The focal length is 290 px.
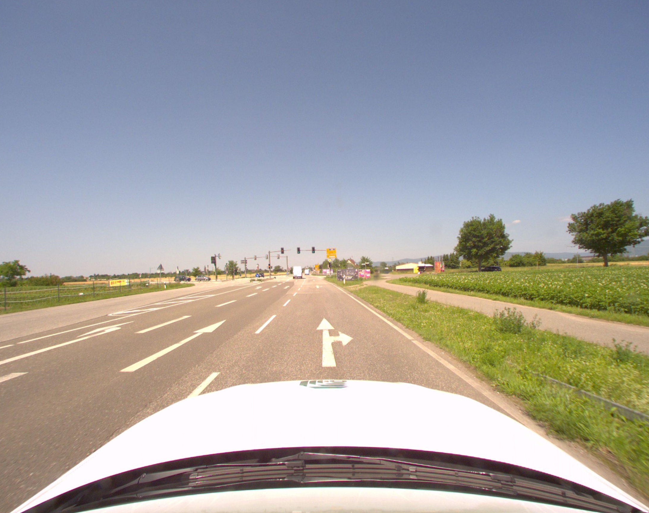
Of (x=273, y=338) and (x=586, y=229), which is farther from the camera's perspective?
(x=586, y=229)

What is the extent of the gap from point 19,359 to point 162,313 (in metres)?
6.12

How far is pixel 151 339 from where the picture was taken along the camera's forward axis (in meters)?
6.75

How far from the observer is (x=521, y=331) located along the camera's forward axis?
6.49 meters

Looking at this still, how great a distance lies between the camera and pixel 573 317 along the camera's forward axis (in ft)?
30.6

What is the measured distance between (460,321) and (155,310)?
11.8m

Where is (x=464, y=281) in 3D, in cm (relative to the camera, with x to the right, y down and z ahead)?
(1086, 198, 2268)

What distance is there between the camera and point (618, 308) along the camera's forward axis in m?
10.5

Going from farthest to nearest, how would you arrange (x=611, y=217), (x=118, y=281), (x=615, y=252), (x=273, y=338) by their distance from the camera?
(x=615, y=252) → (x=611, y=217) → (x=118, y=281) → (x=273, y=338)

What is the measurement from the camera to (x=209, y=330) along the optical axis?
7.60 meters

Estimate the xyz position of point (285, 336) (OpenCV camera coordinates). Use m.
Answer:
(-0.93, 1.90, 6.82)

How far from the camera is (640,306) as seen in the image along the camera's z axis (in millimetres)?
9598

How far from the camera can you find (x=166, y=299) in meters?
18.3

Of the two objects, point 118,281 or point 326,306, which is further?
point 118,281

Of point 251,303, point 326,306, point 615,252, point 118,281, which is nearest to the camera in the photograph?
point 326,306

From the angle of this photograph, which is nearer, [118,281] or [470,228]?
[118,281]

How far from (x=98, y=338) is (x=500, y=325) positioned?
31.5 feet

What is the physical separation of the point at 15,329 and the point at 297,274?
52474mm

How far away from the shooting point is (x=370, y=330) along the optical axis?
731cm

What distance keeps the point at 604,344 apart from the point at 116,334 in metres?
10.9

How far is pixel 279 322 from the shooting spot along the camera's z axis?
8674 mm

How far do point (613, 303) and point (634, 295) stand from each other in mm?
735

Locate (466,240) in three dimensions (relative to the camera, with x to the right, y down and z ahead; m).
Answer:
(28.05, -2.95, 58.29)
